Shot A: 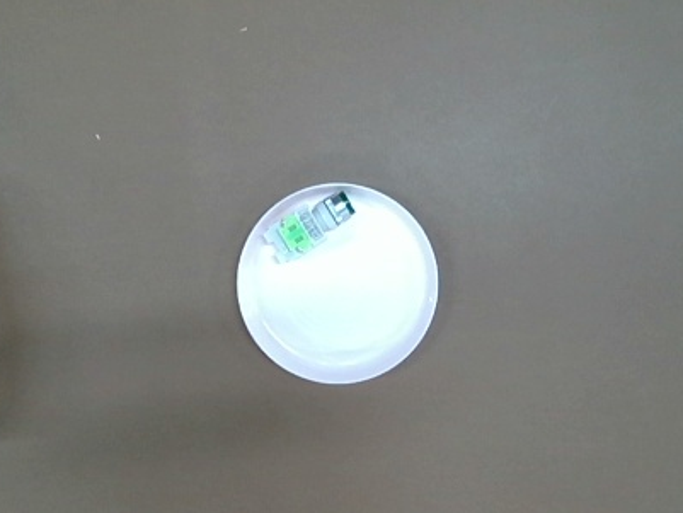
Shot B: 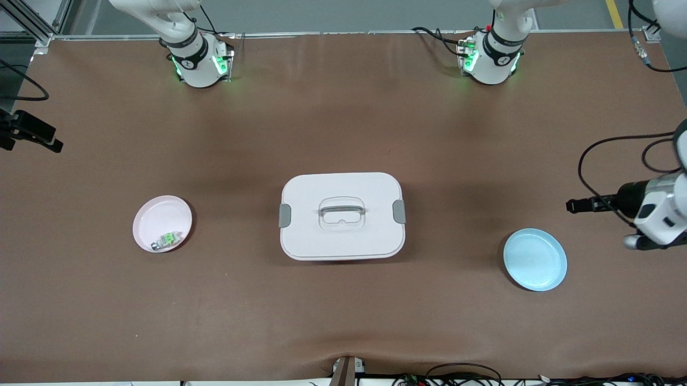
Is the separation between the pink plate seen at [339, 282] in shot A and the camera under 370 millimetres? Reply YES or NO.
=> NO
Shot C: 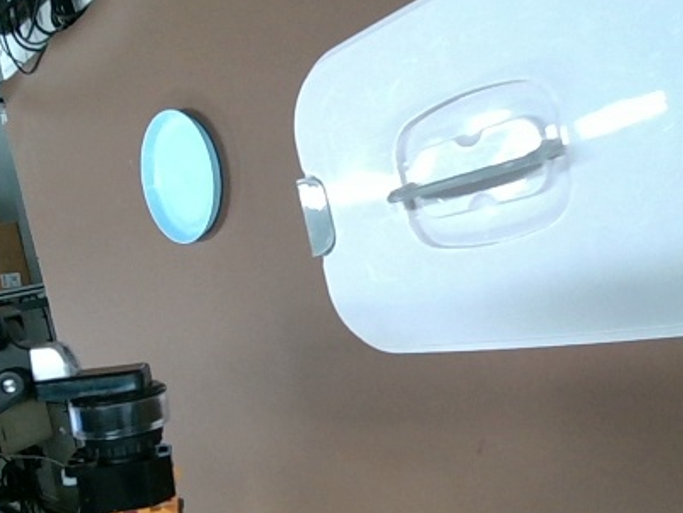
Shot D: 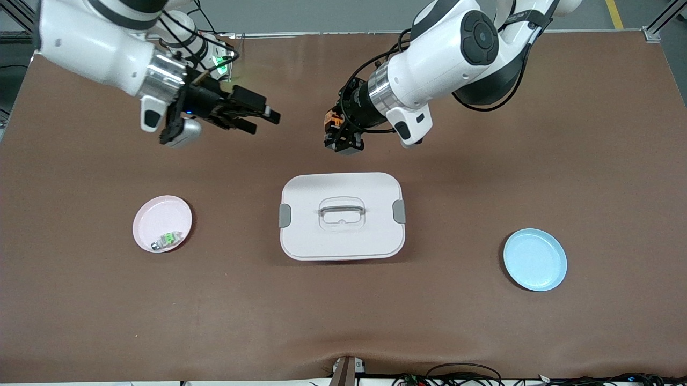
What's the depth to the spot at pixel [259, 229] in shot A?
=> I'd estimate 603 millimetres.
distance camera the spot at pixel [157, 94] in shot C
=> It's roughly 956 millimetres from the lens.
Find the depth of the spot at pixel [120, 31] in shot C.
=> I'd estimate 999 millimetres.
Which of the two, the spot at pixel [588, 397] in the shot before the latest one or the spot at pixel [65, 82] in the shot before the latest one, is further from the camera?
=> the spot at pixel [65, 82] in the shot before the latest one
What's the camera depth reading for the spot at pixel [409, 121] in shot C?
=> It's about 467 millimetres away.
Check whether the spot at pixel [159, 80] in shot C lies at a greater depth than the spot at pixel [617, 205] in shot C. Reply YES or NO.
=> YES
